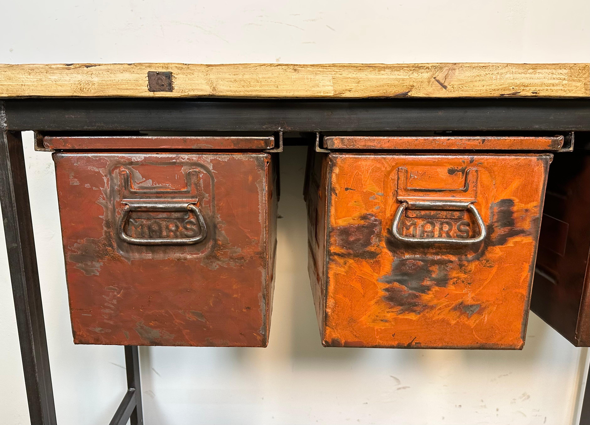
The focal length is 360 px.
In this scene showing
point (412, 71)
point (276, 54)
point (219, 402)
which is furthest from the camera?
point (219, 402)

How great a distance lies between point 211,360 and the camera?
46.3 inches

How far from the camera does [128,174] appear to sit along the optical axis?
607 millimetres

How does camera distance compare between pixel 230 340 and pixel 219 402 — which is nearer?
pixel 230 340

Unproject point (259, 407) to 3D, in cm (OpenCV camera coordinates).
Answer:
(-12, 65, 120)

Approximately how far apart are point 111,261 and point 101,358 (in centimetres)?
75

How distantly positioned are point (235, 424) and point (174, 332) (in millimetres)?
736

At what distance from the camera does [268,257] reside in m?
0.65

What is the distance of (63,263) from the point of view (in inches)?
44.2

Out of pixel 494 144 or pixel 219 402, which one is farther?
pixel 219 402

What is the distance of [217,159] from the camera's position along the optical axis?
603 millimetres

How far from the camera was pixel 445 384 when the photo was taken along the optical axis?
118 centimetres

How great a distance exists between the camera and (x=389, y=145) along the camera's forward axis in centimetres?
60

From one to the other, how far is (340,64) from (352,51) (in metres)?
0.50

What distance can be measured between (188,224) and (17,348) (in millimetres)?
1000

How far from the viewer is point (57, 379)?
3.96 ft

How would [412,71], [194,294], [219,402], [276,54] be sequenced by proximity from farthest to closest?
1. [219,402]
2. [276,54]
3. [194,294]
4. [412,71]

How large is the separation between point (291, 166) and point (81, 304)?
636 millimetres

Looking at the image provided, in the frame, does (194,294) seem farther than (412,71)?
Yes

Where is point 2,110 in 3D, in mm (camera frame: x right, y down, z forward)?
(-491, -171, 600)

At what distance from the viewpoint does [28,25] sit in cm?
100

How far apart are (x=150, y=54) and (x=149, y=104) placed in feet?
1.69

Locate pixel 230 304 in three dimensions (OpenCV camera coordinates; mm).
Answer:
(-117, 167, 650)
